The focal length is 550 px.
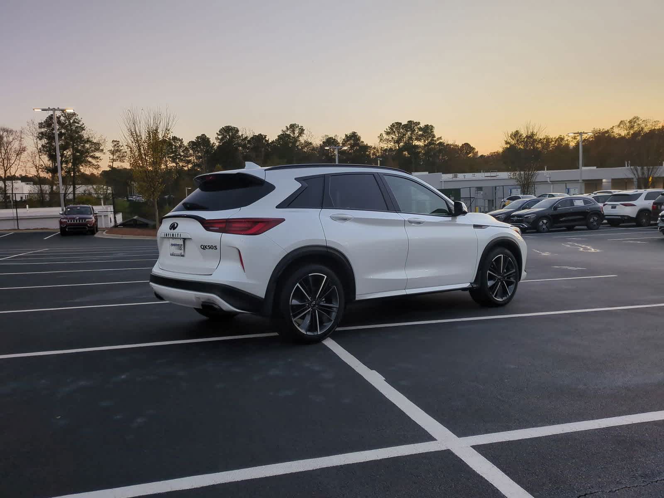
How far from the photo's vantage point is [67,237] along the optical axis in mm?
28734

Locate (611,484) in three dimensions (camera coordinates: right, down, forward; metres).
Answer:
(1.46, 1.24, 2.91)

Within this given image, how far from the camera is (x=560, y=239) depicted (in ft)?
67.3

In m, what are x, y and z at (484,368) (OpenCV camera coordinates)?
(1.35, 1.06, 4.90)

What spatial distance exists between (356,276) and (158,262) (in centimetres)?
215

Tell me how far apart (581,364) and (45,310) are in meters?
6.95

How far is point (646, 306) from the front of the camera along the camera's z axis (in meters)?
7.60

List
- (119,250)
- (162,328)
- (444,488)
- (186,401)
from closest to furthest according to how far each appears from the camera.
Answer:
(444,488), (186,401), (162,328), (119,250)

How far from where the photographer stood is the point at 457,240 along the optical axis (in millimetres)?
6934

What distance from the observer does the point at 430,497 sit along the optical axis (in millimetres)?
2797

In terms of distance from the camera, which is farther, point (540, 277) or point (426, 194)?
point (540, 277)

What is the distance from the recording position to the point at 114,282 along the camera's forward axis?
10.7 m

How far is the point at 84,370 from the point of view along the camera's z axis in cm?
498

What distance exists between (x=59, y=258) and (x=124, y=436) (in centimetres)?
1468

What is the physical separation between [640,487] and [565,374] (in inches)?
74.4

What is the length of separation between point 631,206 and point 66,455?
27.9 m

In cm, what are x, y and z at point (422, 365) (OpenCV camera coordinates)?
(82, 106, 502)

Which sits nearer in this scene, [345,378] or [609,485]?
[609,485]

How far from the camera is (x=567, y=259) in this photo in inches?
544

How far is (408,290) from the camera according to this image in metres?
6.45

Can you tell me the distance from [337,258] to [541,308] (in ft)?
11.0

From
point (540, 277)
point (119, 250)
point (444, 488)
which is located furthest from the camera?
point (119, 250)

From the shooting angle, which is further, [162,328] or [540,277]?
[540,277]
